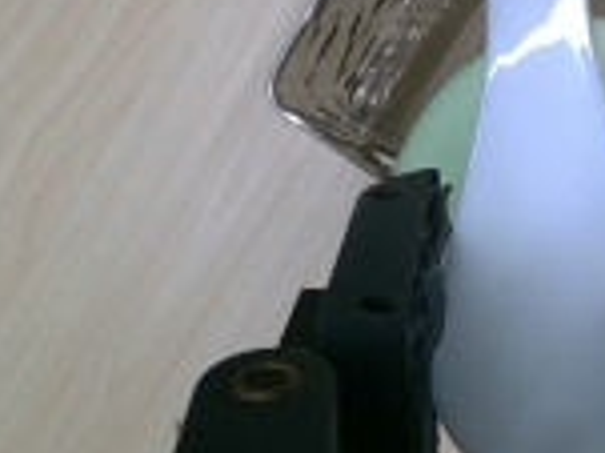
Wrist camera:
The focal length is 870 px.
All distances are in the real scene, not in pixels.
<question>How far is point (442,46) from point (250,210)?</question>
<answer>11.0 centimetres.</answer>
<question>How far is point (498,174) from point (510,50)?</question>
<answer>2.1 centimetres.</answer>
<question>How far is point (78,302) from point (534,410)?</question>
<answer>35.5 centimetres.</answer>
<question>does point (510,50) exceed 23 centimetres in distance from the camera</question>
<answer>Nope.</answer>
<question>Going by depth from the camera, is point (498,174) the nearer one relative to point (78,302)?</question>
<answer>Yep.</answer>
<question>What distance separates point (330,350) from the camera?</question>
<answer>8.0 centimetres.</answer>
